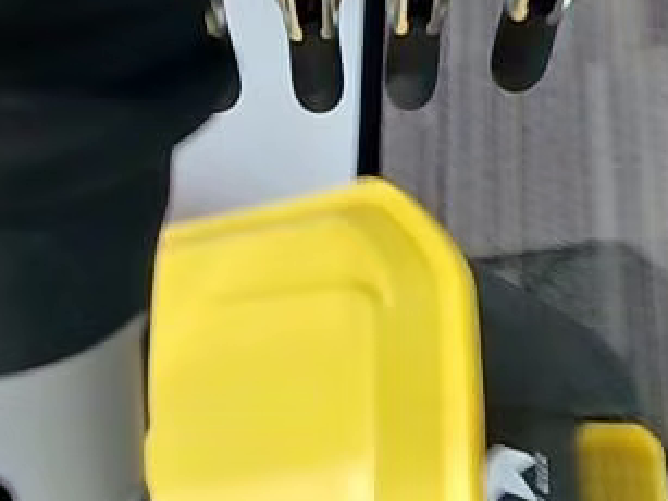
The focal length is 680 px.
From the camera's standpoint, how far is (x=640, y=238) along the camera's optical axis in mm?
662

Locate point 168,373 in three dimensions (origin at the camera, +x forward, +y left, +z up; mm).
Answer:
(405, 99, -73)

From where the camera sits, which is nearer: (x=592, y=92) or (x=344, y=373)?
(x=344, y=373)

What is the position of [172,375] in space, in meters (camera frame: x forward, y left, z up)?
(0.402, 0.095, -0.074)

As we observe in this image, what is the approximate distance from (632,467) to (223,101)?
23.93 inches

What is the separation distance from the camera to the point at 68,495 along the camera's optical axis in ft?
0.203

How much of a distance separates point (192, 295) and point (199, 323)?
0.064 feet

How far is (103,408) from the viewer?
60 mm

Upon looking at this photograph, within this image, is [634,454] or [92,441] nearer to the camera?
[92,441]

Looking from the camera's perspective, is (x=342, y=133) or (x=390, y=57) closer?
(x=390, y=57)

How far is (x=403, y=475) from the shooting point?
310 millimetres

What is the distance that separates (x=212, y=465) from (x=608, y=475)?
0.369 metres

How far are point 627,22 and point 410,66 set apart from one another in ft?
2.086

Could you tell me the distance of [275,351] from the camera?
365mm

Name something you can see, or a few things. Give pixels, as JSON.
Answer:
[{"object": "yellow pedal", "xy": [623, 497]}]

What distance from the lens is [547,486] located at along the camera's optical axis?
0.455 m

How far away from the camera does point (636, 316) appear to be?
650mm

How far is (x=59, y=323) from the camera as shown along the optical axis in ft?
0.176
